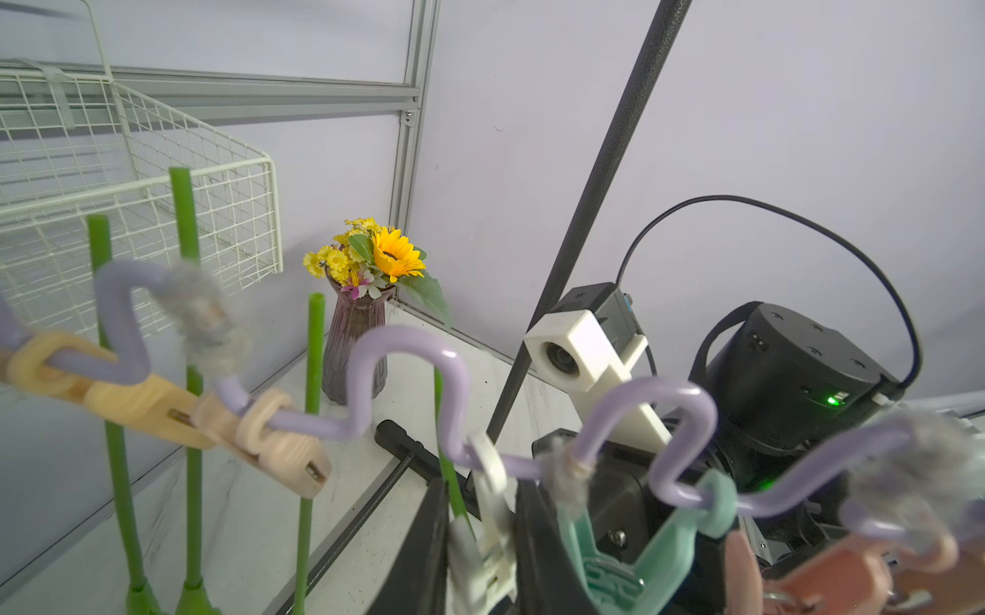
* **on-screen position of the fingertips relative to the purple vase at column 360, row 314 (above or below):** below
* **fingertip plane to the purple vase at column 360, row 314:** 36 cm
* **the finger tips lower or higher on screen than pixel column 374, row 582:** higher
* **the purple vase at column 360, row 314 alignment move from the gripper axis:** 17 cm left / 14 cm down
